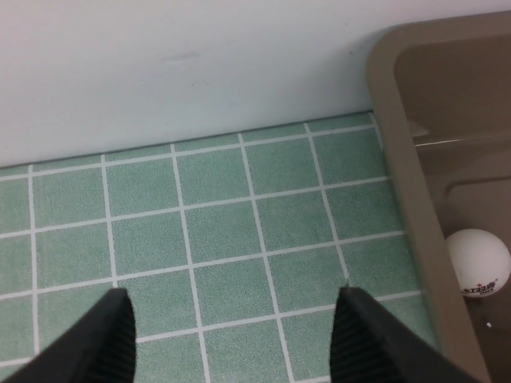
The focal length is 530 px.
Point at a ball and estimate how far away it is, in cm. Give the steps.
Position in the image: (480, 256)
Edges: (471, 228), (492, 293)
Size in the image = √((492 - 471)² + (293 - 228)²) = 68 px
Actual size ≈ 3.9 cm
Depth = focal length · actual size / size in the image = 530 · 3.9 / 68 = 30.4 cm
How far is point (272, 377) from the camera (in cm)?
31.2
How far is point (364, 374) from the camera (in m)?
0.096
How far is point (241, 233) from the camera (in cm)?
34.8
